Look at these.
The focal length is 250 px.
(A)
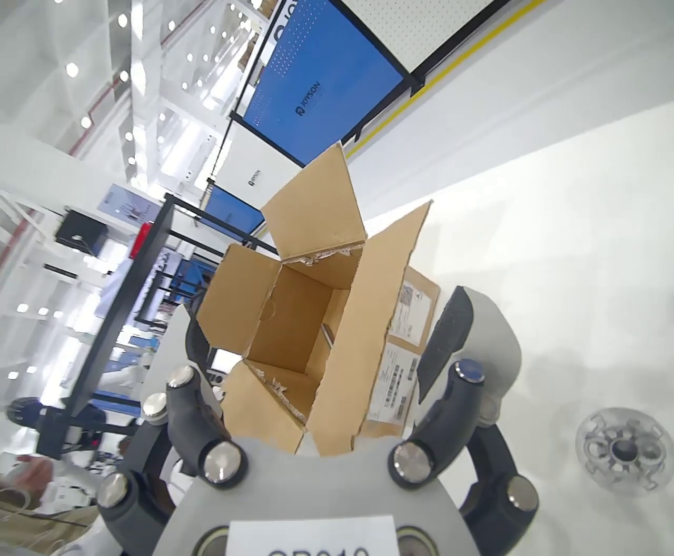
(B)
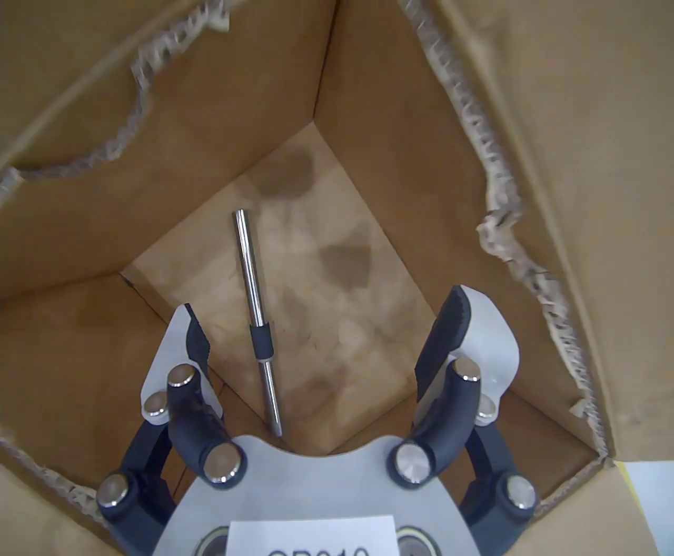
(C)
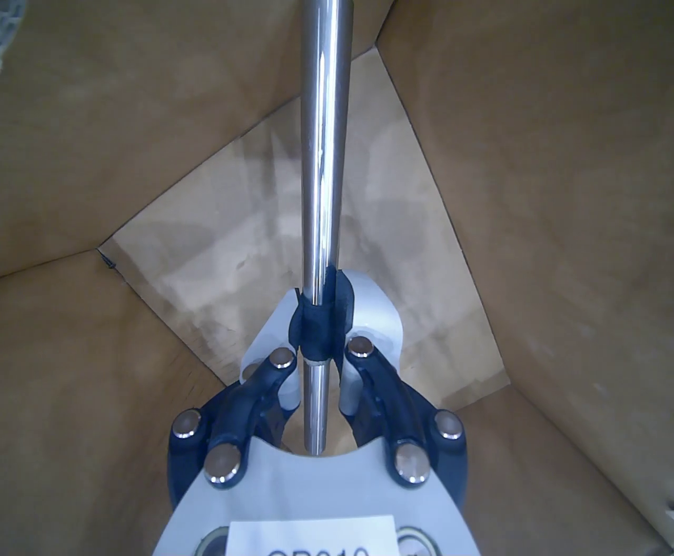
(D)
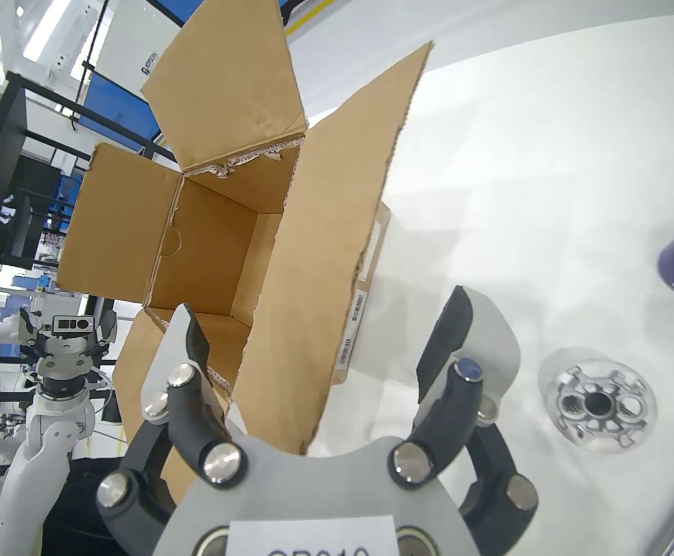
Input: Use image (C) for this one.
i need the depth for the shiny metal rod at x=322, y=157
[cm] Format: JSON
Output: {"result_cm": 9.0}
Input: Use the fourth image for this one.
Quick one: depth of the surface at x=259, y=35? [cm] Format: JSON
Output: {"result_cm": 18.4}
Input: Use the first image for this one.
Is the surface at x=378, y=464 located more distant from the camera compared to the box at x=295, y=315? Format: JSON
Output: {"result": false}
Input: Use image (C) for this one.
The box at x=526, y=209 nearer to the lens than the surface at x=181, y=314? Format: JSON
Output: {"result": true}
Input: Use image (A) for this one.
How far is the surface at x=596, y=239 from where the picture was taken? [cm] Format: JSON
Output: {"result_cm": 25.5}
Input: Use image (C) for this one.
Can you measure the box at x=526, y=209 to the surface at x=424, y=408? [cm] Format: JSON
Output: {"result_cm": 9.9}
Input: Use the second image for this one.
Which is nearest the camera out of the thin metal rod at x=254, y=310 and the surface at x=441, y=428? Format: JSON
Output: {"result": "surface at x=441, y=428"}
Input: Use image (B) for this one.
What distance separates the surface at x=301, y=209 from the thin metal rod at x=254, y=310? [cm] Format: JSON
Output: {"result_cm": 10.1}
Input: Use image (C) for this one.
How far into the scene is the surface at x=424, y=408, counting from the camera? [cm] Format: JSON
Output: {"result_cm": 7.4}
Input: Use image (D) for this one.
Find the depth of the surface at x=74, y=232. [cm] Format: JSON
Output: {"result_cm": 34.1}
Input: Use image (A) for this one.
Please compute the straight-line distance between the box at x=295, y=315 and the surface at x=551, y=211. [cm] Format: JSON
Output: {"result_cm": 50.0}
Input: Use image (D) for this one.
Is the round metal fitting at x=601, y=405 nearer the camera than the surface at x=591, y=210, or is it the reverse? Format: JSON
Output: {"result": "round metal fitting at x=601, y=405"}
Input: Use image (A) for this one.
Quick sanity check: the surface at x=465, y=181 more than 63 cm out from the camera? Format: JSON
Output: {"result": false}
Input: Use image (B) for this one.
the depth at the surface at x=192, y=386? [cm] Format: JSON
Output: {"result_cm": 7.6}
